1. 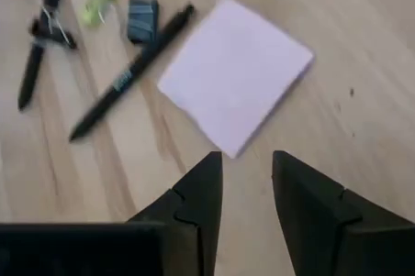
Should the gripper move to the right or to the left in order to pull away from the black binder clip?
right
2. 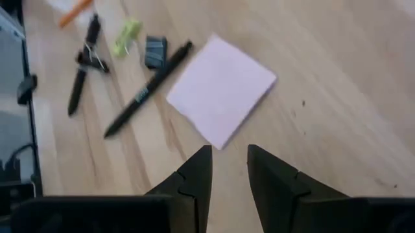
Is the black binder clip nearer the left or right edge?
left
